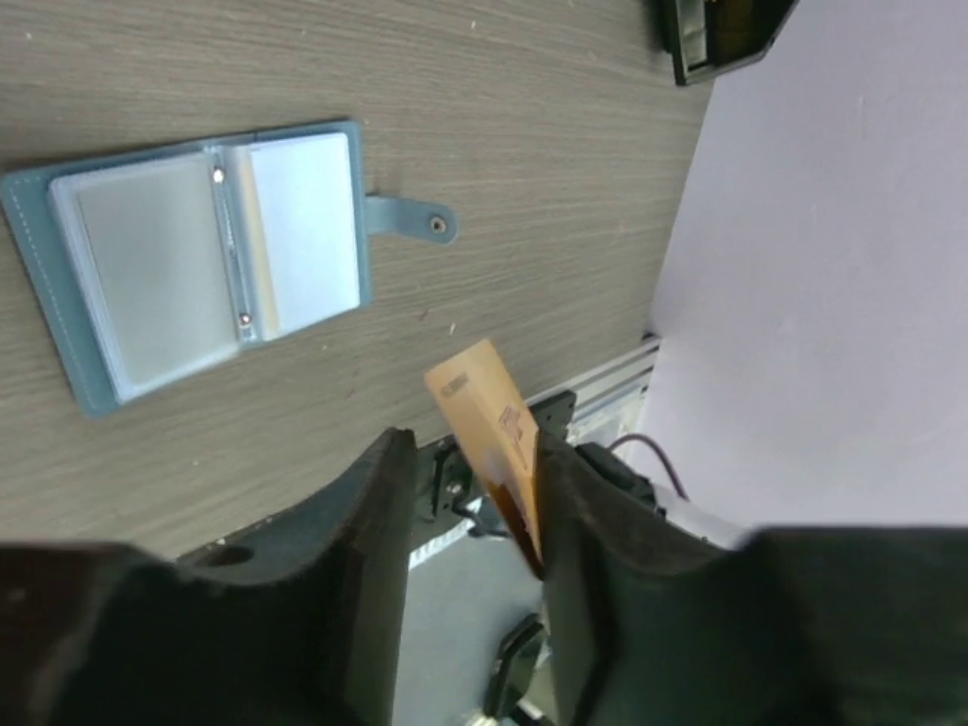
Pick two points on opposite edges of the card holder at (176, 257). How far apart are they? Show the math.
Actual span: about 15.7 cm
Opposite edges: (41, 301), (362, 166)
Span in the image = sqrt((362 - 41)^2 + (301 - 166)^2) = 348 px
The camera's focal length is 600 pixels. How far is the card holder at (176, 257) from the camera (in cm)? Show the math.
Distance = focal length * actual span / span in the image = 600 * 15.7 / 348 = 27.1 cm
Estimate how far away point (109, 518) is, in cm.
28.6
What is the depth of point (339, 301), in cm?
33.0
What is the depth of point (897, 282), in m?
0.577
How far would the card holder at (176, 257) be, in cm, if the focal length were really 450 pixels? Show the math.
Distance = focal length * actual span / span in the image = 450 * 15.7 / 348 = 20.3 cm
